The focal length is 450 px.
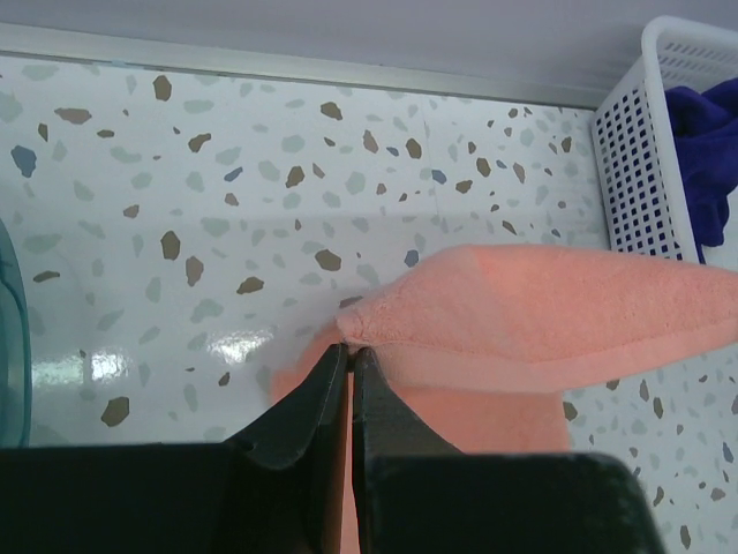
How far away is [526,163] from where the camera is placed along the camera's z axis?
0.44m

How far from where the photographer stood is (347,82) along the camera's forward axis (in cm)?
38.3

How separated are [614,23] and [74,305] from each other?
48.8 cm

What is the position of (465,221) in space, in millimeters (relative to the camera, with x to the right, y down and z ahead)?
(79, -53, 399)

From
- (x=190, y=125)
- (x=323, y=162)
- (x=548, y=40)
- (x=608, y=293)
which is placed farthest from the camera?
(x=548, y=40)

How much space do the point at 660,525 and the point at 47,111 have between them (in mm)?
603

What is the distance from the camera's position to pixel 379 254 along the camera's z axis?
14.33 inches

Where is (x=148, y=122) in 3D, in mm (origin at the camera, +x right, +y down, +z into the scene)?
(-164, -113, 320)

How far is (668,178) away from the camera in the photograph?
1.138 feet

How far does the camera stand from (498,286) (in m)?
0.17

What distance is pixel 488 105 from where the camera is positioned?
0.43 meters

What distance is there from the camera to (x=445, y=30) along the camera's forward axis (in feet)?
1.25

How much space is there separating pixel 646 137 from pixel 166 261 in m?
0.40

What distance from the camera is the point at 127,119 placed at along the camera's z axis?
0.32 meters

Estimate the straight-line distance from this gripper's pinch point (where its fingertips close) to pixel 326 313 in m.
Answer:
0.19

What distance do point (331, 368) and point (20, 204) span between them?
281 millimetres

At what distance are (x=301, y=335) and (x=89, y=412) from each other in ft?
0.46

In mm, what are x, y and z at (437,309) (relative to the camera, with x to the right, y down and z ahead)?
(22, 10, 160)

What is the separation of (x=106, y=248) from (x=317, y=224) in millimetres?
146

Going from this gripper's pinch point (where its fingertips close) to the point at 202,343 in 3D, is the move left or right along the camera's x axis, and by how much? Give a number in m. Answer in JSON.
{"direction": "left", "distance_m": 0.111}

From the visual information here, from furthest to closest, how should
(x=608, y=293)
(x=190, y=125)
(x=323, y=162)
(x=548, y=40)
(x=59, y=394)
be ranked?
(x=548, y=40), (x=323, y=162), (x=190, y=125), (x=59, y=394), (x=608, y=293)

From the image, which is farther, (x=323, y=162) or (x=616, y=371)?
(x=323, y=162)

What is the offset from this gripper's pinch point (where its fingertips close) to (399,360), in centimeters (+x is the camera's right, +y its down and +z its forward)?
(1.6, 0.4, 0.9)

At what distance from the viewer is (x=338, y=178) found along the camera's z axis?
0.36 m

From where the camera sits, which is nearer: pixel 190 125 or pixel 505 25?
pixel 190 125

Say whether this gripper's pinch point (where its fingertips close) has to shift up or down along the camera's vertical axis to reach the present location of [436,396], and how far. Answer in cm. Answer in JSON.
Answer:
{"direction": "down", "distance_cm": 6.5}

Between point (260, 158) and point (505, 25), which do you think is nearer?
point (260, 158)
